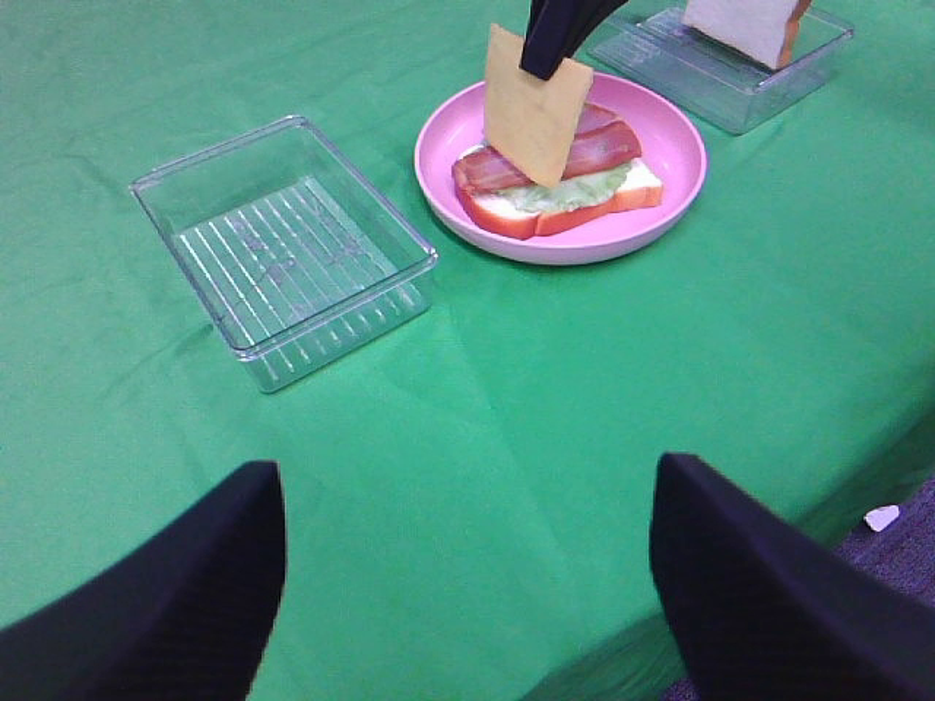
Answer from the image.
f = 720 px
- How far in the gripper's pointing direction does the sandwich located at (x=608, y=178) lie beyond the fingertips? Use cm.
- 40.9 cm
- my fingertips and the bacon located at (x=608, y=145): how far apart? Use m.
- 0.444 m
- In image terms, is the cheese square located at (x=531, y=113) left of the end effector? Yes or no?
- no
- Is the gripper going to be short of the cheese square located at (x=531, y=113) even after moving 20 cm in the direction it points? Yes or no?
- yes
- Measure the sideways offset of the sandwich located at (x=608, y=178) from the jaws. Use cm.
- right: 10.7 cm
